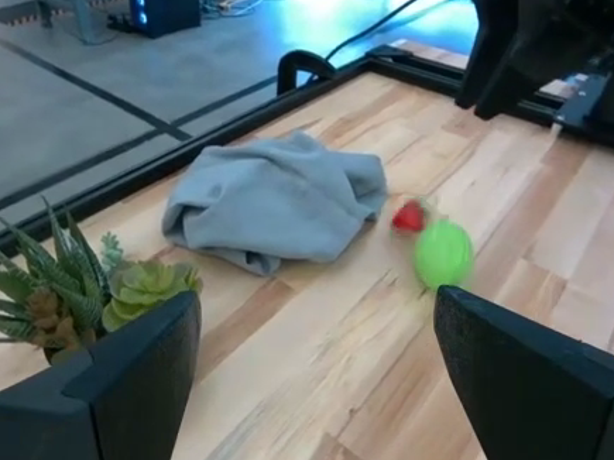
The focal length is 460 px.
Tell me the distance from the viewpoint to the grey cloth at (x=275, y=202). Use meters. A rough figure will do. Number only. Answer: 0.42
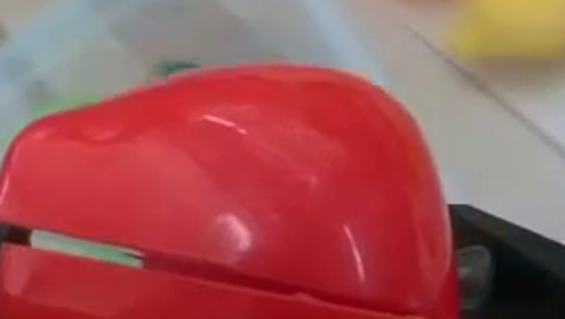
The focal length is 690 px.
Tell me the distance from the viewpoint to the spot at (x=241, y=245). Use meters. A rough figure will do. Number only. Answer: 0.08
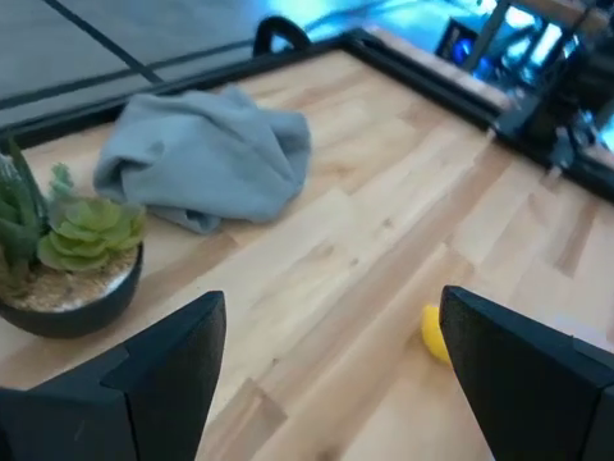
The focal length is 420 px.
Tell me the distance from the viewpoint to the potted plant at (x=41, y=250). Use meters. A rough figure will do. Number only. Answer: 0.25
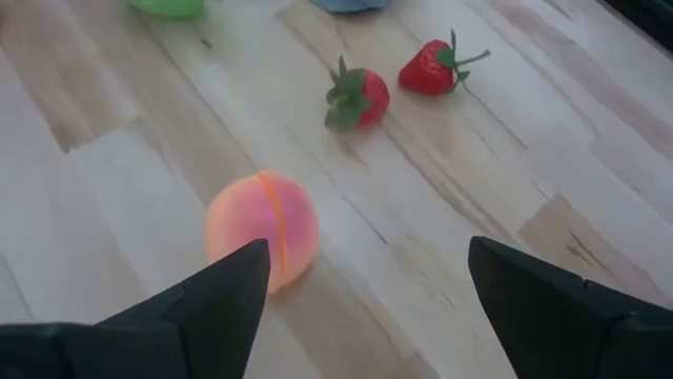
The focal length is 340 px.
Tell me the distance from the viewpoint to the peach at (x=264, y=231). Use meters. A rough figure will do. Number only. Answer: 0.14
